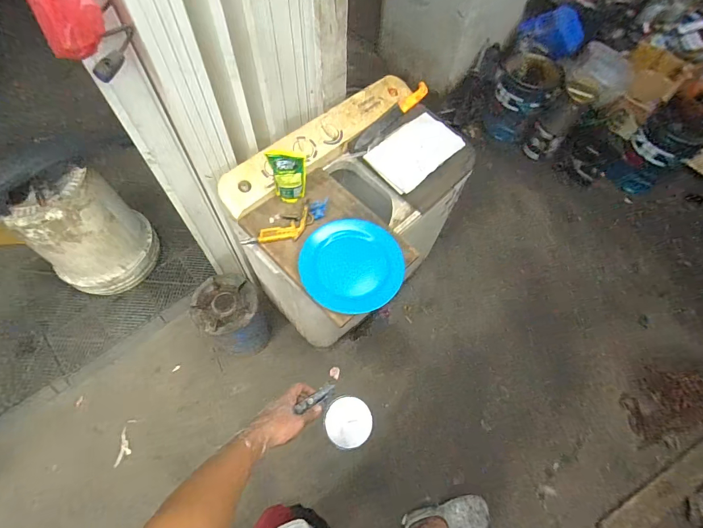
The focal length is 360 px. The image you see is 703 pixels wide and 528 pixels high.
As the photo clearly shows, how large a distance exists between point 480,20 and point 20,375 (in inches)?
104.88

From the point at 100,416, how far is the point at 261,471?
0.675 m

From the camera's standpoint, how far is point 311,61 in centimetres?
100.6

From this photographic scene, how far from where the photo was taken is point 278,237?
87.2cm

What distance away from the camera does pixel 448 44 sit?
194.5 centimetres

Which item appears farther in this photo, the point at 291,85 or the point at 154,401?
the point at 154,401

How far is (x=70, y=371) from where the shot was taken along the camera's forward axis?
1.448 metres

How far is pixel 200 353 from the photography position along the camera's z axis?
1479mm

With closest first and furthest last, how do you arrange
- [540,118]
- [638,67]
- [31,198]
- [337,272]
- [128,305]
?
[337,272], [31,198], [128,305], [540,118], [638,67]

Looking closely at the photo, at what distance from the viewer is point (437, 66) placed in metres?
2.062

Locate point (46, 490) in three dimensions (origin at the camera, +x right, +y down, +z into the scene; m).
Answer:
(-1.107, 0.822, 1.299)

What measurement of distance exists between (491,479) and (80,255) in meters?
1.805

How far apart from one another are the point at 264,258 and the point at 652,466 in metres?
1.704

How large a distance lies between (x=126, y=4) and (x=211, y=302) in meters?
0.851

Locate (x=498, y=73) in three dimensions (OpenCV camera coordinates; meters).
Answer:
(0.828, -1.073, 2.026)

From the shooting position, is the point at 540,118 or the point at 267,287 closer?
the point at 267,287

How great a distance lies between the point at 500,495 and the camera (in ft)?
4.410

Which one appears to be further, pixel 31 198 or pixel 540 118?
pixel 540 118

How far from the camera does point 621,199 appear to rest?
181.9 cm

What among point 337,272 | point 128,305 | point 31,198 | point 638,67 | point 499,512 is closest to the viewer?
point 337,272

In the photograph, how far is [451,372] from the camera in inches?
62.30

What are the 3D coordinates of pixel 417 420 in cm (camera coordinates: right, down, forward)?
(28.0, 65.9, 151.3)

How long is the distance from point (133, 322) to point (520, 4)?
2.640 meters
